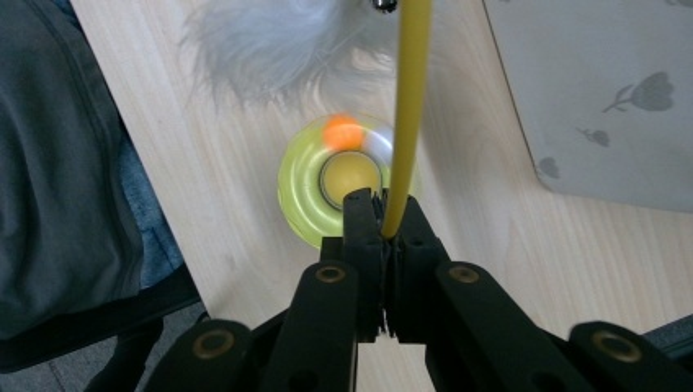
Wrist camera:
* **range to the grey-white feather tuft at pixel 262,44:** 0.259 meters.
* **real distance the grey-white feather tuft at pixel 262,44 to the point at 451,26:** 0.145 meters.
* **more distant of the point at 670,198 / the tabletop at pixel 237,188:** The tabletop at pixel 237,188.
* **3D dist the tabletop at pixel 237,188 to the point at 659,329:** 0.385 meters.
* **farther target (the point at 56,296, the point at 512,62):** The point at 56,296.
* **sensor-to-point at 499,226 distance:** 0.293 meters.
